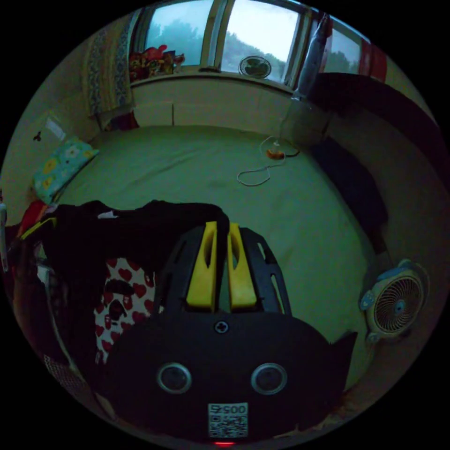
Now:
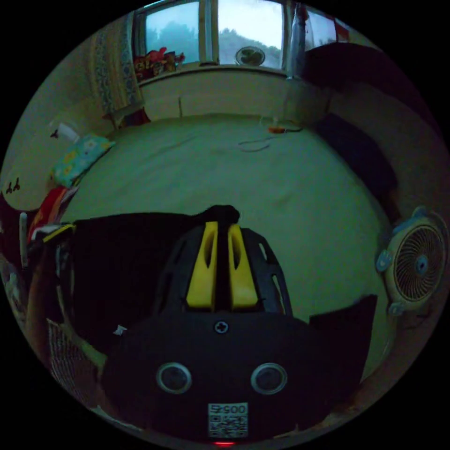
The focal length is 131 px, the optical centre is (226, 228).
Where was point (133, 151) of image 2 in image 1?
[119, 166]
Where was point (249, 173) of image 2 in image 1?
[251, 218]
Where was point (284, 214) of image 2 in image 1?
[286, 270]
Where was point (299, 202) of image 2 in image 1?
[299, 254]
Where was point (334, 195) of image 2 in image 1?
[330, 240]
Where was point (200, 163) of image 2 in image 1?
[197, 198]
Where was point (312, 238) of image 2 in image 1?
[308, 292]
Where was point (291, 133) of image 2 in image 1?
[289, 158]
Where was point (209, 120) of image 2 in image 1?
[204, 133]
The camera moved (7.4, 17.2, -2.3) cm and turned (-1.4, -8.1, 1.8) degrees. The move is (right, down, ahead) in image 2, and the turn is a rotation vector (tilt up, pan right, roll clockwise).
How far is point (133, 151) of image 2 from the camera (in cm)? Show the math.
Match in image 1: (119, 166)
Lens distortion: too large to triangulate
Estimated depth: about 72.5 cm
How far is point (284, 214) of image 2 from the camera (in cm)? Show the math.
Match in image 1: (286, 270)
Lens distortion: too large to triangulate
Estimated depth: about 40.4 cm
